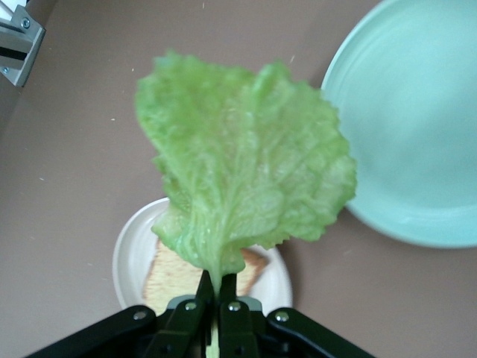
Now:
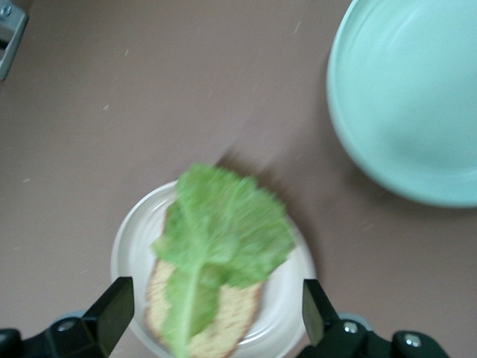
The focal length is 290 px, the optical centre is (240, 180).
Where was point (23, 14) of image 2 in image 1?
[40, 28]
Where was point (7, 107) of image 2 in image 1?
[25, 111]
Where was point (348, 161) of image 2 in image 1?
hidden
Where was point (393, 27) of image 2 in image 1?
[386, 66]
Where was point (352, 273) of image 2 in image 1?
[331, 292]
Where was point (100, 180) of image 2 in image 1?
[106, 185]
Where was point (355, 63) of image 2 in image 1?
[345, 99]
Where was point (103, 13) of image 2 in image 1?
[113, 30]
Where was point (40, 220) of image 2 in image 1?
[52, 216]
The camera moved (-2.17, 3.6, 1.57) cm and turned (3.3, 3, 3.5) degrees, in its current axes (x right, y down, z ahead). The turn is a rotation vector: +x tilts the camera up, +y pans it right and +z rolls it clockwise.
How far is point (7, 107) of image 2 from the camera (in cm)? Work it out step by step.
In image 1: (25, 111)
Lens distortion: small
Corrected for the turn = (25, 111) rotated by (-3.3, -3, -3.5) degrees = (0, 140)
Shift in y = 140 - 107 = 33 px
Pixels from centre = 140 - 180 = -40 px
Depth = (focal length * move down - pixels from centre * move ahead) / shift = (290 * 3.6 - (-40) * 1.57) / 33 = (1044 - (-62.8)) / 33 = 1106.8 / 33 = 33.5 cm
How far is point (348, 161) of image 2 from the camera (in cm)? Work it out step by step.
In image 1: hidden, so can't triangulate
Depth ≈ 25.6 cm
